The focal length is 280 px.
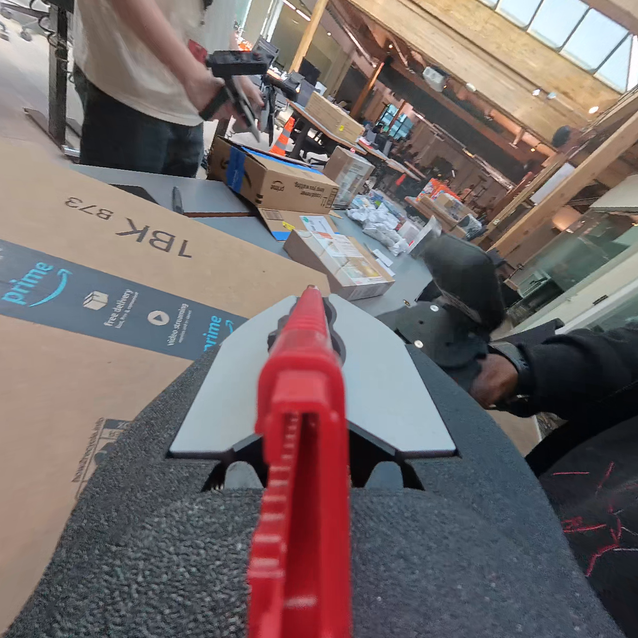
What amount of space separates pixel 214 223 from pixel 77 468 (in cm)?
63.9

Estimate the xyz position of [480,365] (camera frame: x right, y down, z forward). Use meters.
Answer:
(0.131, 0.037, 0.231)

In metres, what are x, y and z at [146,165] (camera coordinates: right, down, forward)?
(-0.507, -0.450, 0.823)

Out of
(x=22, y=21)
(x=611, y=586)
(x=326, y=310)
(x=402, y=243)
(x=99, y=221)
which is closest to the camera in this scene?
(x=326, y=310)

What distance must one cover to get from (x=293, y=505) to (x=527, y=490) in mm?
47

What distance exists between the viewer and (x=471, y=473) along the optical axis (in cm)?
5.9

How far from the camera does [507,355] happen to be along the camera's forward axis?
31.4 cm

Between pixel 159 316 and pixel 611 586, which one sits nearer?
pixel 611 586

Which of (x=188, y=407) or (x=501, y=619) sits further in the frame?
(x=188, y=407)

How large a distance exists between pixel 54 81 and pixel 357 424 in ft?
8.331

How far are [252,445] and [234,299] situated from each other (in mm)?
333

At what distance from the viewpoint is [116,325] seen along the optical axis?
0.260 meters

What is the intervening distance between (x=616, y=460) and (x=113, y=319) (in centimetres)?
48.2

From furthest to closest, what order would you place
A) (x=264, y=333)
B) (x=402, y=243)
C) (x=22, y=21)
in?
(x=22, y=21) → (x=402, y=243) → (x=264, y=333)

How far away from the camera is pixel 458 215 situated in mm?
3169

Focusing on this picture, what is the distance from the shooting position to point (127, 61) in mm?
636

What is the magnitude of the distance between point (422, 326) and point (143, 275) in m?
0.305

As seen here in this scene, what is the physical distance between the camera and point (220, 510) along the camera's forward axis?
50mm

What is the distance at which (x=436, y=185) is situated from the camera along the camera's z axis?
317.7 cm

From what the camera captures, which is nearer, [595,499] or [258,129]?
[595,499]

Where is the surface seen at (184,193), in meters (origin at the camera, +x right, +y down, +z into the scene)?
(-0.352, -0.327, 0.733)

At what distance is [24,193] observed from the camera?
30.6 cm

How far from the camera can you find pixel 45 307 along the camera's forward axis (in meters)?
0.236
